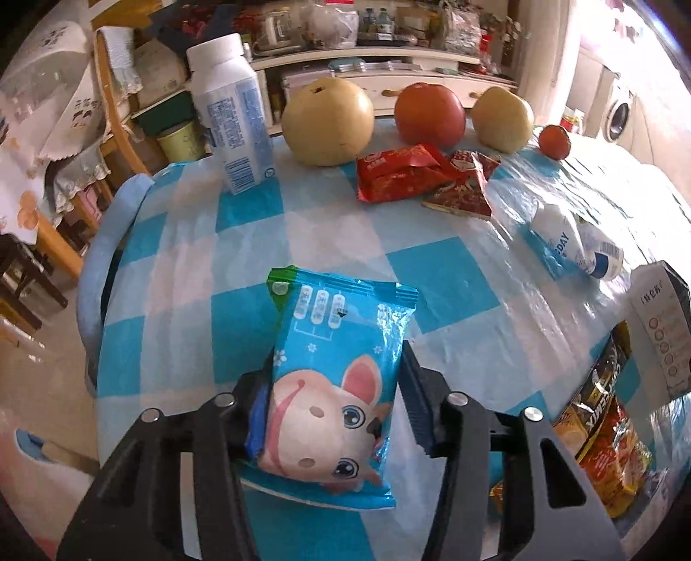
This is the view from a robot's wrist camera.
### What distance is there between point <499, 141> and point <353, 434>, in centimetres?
30.5 cm

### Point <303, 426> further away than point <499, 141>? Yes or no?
no

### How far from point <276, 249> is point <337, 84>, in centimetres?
14.3 cm

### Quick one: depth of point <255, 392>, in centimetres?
7.9 cm

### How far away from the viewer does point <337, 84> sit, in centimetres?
17.1 cm

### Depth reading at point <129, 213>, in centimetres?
20.7 cm

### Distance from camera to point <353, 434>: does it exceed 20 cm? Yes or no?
no

